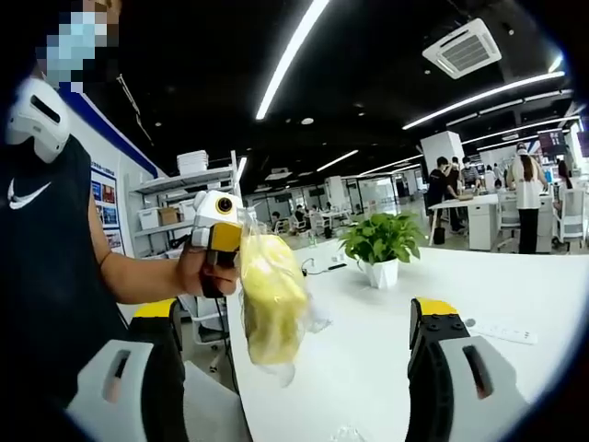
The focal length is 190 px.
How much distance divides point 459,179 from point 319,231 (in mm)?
4192

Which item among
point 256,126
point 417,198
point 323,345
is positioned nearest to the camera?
point 323,345

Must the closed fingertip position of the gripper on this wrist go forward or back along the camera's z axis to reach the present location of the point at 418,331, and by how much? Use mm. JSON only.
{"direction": "back", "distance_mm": 60}

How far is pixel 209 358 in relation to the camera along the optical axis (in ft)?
4.009

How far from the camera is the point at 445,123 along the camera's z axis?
3.571 metres

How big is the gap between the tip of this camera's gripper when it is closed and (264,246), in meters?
0.048

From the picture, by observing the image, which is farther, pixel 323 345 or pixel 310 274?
pixel 310 274

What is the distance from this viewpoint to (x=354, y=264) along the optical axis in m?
1.122

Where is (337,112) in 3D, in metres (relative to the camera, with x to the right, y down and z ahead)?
(0.783, -1.968, 3.231)

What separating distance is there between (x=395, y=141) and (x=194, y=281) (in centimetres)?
544.5

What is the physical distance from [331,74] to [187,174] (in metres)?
2.313

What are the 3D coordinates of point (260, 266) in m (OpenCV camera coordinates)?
(-0.022, 0.031, 0.117)

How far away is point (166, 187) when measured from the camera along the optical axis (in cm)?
217.9

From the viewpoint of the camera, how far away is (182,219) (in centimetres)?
202.7

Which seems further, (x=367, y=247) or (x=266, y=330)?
(x=367, y=247)

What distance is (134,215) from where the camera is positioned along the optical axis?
1.893 m

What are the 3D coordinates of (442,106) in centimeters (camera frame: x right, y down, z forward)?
(301.4, -227.9, 263.8)

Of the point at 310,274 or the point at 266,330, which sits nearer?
the point at 266,330

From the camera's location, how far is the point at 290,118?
10.709ft

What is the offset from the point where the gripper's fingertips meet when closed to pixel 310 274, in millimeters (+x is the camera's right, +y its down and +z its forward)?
(77, 289, 990)

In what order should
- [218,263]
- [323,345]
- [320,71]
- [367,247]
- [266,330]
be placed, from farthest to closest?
[320,71] → [367,247] → [323,345] → [218,263] → [266,330]

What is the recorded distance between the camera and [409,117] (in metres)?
3.372

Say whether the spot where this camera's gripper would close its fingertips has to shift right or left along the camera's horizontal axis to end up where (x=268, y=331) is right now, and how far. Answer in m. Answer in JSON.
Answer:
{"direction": "left", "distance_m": 0.028}

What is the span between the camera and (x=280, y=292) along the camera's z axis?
0.331 feet

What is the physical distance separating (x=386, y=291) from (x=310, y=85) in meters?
2.778

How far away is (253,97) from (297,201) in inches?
153.17

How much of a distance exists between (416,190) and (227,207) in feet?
20.393
